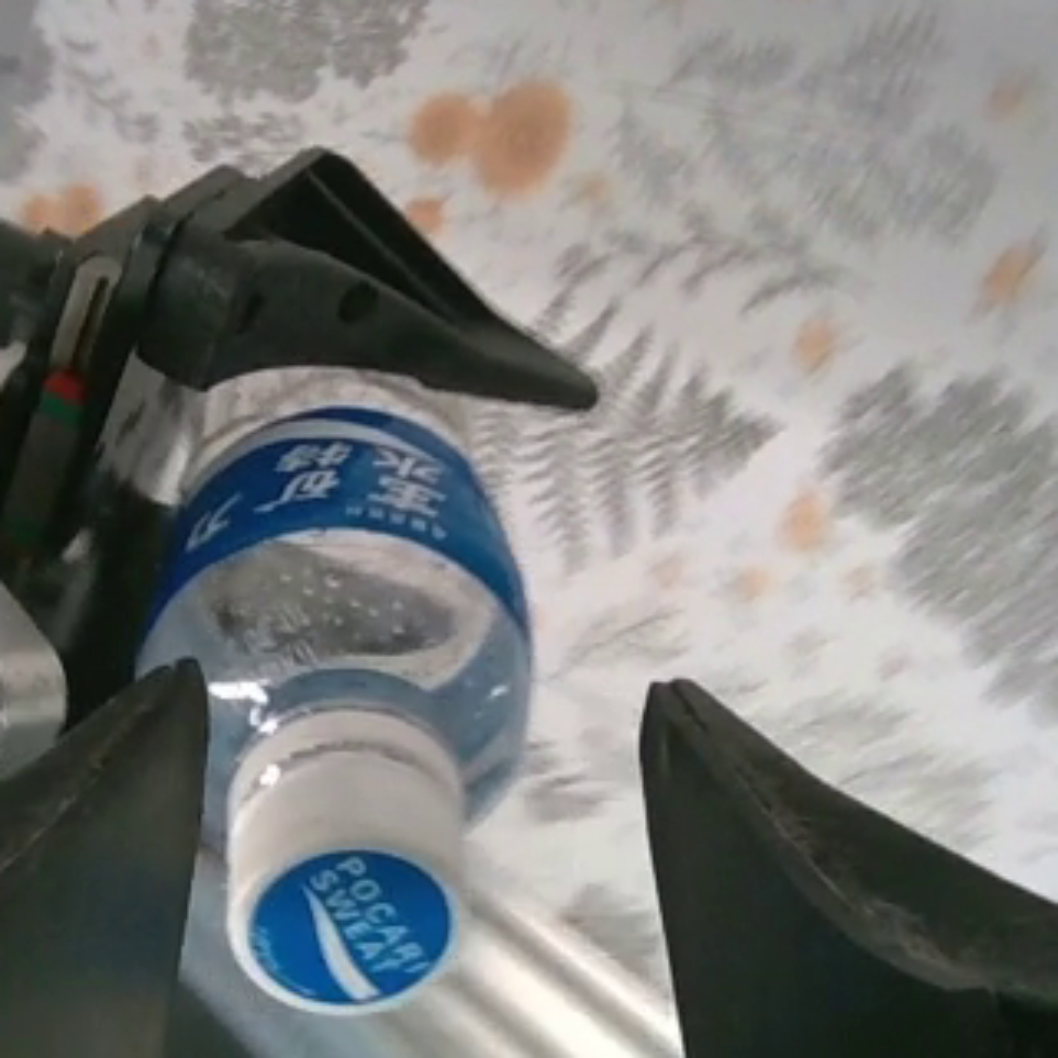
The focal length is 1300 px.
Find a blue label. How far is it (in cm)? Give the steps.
Location: (354, 924)
Edges: (252, 929), (453, 929)
Span in the image = 453 - 252 = 201 px
Actual span ≈ 2.4 cm
Distance = focal length · actual span / span in the image = 1300 · 2.4 / 201 = 15.5 cm
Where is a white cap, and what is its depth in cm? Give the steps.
Location: (347, 802)
Edges: (344, 710), (344, 1013)
Span in the image = 1013 - 710 = 303 px
Actual span ≈ 3.7 cm
Distance = focal length · actual span / span in the image = 1300 · 3.7 / 303 = 15.9 cm
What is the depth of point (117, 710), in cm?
12.7
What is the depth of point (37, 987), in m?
0.09
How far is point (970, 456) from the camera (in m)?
0.39
